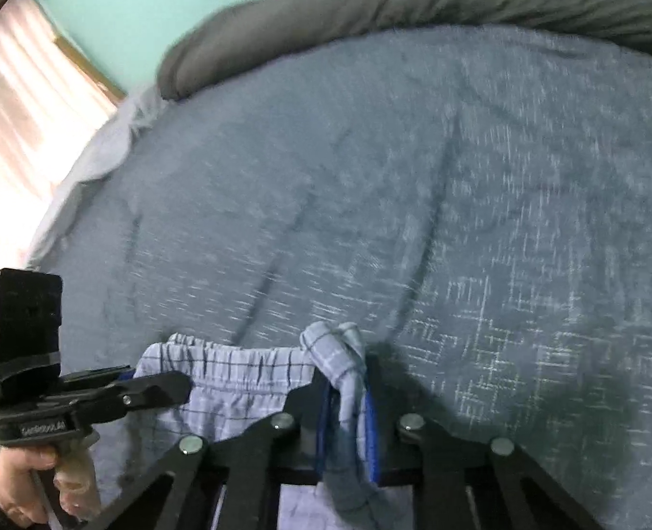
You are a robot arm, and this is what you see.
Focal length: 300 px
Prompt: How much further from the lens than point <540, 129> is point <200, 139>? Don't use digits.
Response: Two hundred eighty-six millimetres.

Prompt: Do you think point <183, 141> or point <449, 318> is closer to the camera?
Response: Point <449, 318>.

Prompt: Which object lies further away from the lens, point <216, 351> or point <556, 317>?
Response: Point <216, 351>.

